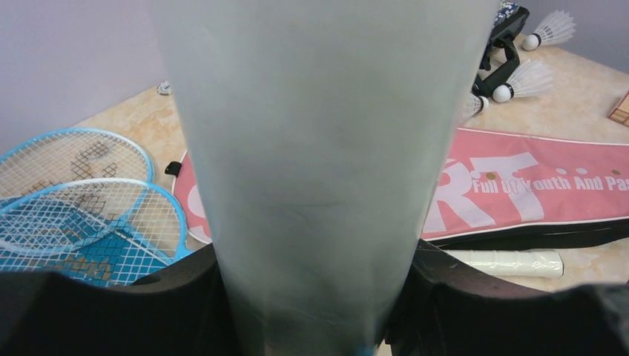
how far is it the point at 572,193 to the point at 294,231
a: 81 in b: 37 in c: 8 in d: 17 in
d
Identify whichever of the point at 294,231 and the point at 588,110 lies farther from the camera.
a: the point at 294,231 b: the point at 588,110
b
The point at 202,285 is how far from the camera?
a: 5 in b: 3 in c: 2 in
b
How far is the point at 130,261 from me, looking through this camera?
a: 7 in b: 3 in c: 14 in d: 1 in
c
Is the point at 192,145 farther from the camera than the point at 572,193?
a: No b: Yes
a
